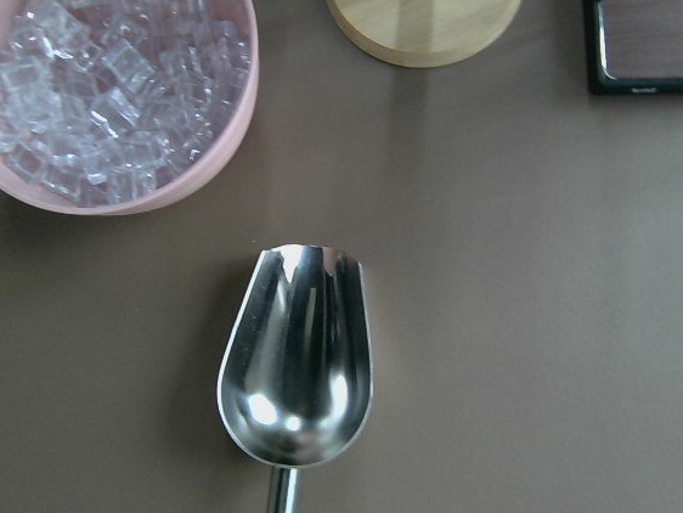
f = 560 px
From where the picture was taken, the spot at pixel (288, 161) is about 45.6 centimeters away.
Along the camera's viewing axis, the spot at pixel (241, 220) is 45.0 centimeters out.
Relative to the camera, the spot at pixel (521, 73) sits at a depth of 44.9 centimeters.
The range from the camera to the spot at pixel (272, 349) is 38.3 centimeters.
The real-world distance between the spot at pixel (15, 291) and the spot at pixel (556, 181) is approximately 44.3 centimeters.
